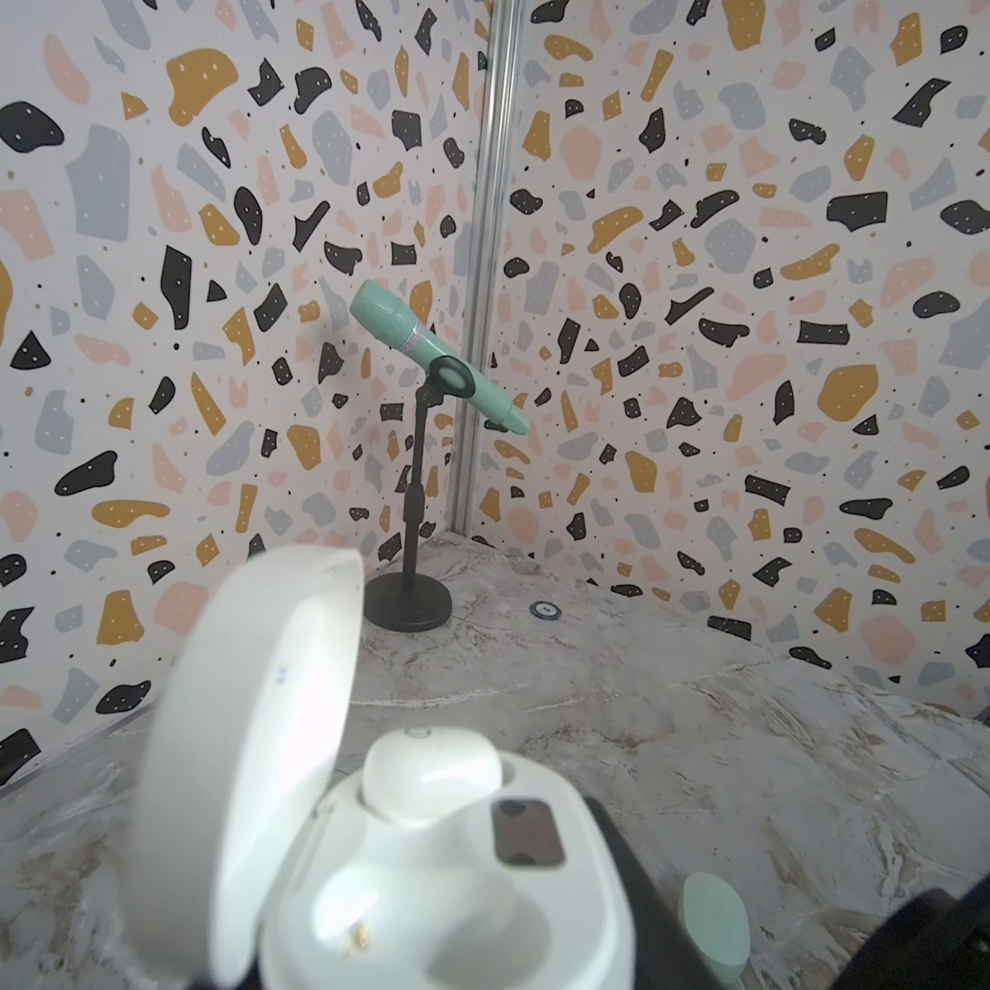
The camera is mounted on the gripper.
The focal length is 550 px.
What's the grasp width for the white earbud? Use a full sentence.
The estimated width of the white earbud is 14 mm.
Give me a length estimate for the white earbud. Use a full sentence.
The longest measurement of the white earbud is around 21 mm.
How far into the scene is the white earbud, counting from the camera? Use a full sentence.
The white earbud appears at a camera distance of 81 mm.
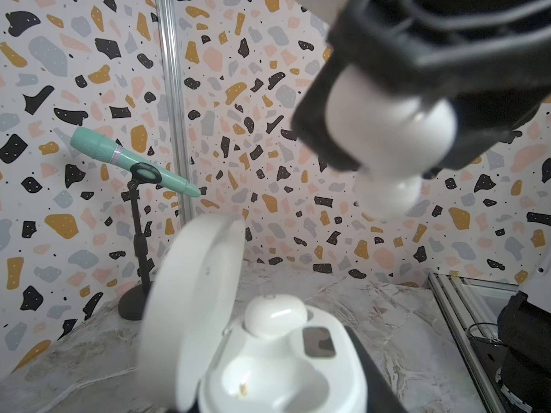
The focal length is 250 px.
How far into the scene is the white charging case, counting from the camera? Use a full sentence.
The white charging case appears at a camera distance of 64 mm.
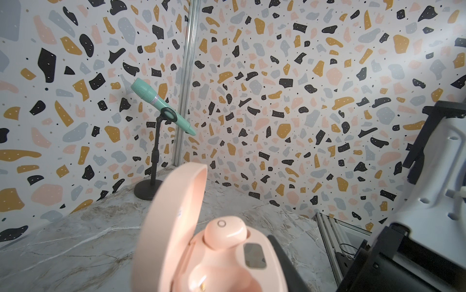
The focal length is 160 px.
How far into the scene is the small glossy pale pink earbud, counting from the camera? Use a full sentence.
The small glossy pale pink earbud appears at a camera distance of 78 mm.
